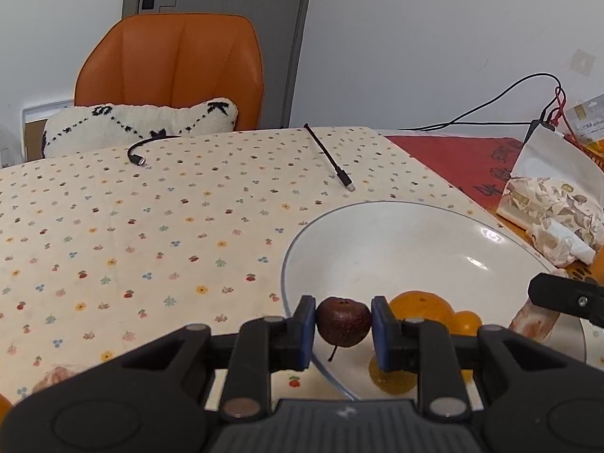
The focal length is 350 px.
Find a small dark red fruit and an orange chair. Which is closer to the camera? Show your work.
Small dark red fruit: at (342, 320), depth ≈ 14.1 cm
Orange chair: at (170, 71), depth ≈ 72.4 cm
Depths: 14.1 < 72.4
Closer to the camera: small dark red fruit
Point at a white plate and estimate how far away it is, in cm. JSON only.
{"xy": [397, 232], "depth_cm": 28.3}
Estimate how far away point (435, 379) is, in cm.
7.1
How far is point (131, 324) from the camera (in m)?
0.183
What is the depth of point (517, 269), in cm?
26.3
